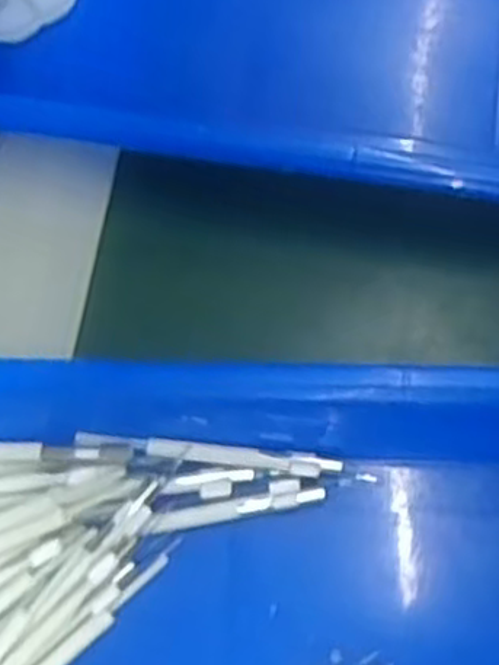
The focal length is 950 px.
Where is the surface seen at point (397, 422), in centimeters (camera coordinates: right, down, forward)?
(4.0, 2.4, 25.8)

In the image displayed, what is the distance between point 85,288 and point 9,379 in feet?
0.150

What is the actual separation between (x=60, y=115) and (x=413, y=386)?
0.134 metres

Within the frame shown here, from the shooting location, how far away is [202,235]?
1.008 feet

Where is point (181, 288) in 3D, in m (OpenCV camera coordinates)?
(-0.021, -0.014, 0.302)

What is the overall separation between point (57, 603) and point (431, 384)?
10.8cm

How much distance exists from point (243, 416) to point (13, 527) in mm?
64

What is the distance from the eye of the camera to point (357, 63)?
32.1 cm

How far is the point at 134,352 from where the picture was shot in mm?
293

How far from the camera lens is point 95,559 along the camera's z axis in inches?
9.96

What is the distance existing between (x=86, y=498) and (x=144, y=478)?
1.5 centimetres

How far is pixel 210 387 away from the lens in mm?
259

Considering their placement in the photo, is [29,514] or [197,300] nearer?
[29,514]

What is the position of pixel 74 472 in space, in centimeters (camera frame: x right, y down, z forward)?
(-4.5, 3.6, 26.1)

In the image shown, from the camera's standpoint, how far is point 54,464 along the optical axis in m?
0.263

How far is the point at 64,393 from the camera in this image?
0.864 feet

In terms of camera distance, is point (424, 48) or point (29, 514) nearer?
point (29, 514)

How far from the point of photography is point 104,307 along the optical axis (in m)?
0.296

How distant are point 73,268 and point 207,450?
0.075 meters

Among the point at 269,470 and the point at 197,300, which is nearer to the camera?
the point at 269,470

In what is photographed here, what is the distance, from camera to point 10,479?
264 millimetres
